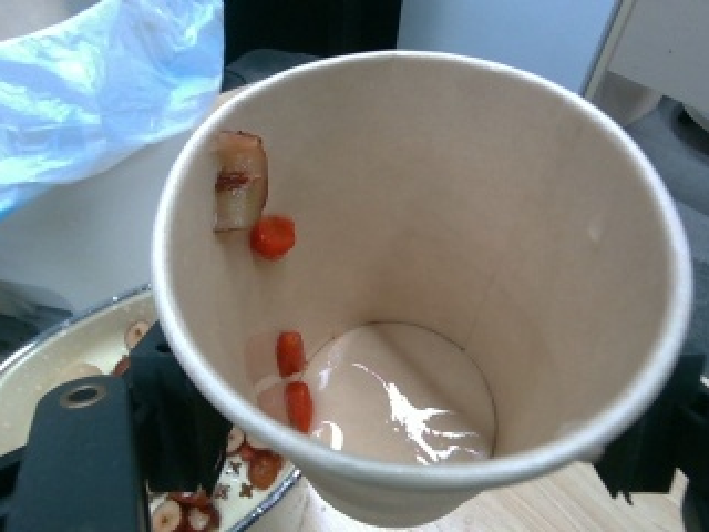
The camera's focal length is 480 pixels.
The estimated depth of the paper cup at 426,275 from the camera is 15.4 cm.
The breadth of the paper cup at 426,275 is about 7.2 cm.
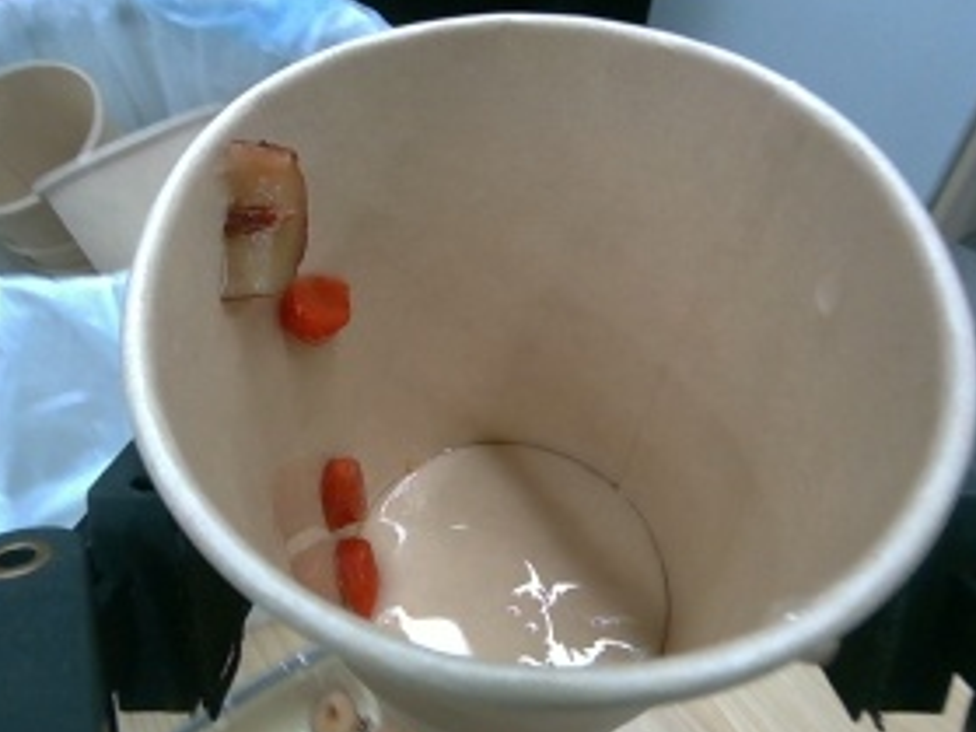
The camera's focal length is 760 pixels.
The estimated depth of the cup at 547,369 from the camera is 15.8 cm.
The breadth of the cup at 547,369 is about 7.3 cm.
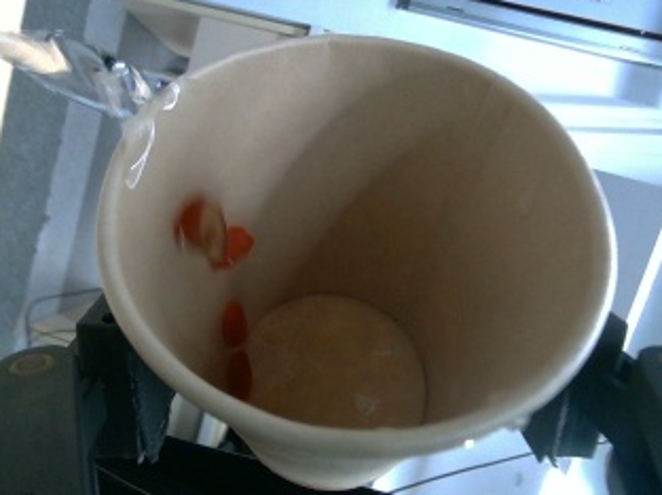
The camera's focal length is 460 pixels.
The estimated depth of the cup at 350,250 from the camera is 15.3 cm.
